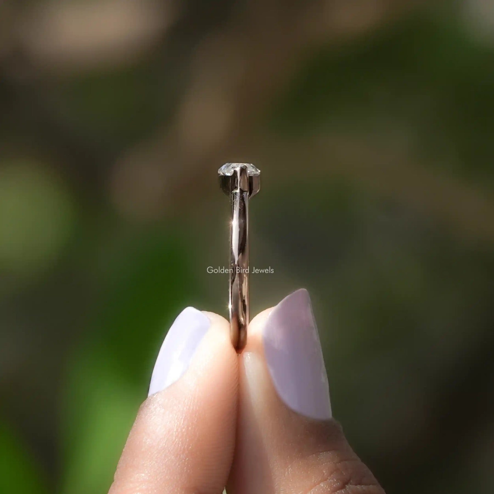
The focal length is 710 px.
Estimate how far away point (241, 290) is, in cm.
8.6
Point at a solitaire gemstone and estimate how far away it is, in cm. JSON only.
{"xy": [233, 166], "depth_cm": 8.6}
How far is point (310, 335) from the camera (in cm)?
8.8
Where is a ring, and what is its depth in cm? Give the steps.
Location: (238, 243)
Opposite edges: (238, 351), (240, 163)
Size in the image = sqrt((240 - 238)^2 + (351 - 163)^2) = 188 px
Actual size: about 2.3 cm
Distance = focal length * actual size / size in the image = 710 * 2.3 / 188 = 8.7 cm
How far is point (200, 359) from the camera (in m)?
0.09
